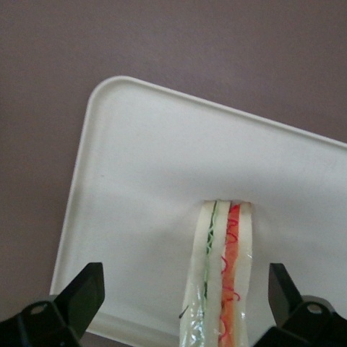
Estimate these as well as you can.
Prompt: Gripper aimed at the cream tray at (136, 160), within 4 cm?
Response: No.

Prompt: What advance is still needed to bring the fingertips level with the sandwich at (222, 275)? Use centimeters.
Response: ~3.4 cm.

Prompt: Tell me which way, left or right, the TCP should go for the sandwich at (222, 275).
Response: Right.

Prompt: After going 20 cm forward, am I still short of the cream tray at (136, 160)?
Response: No.

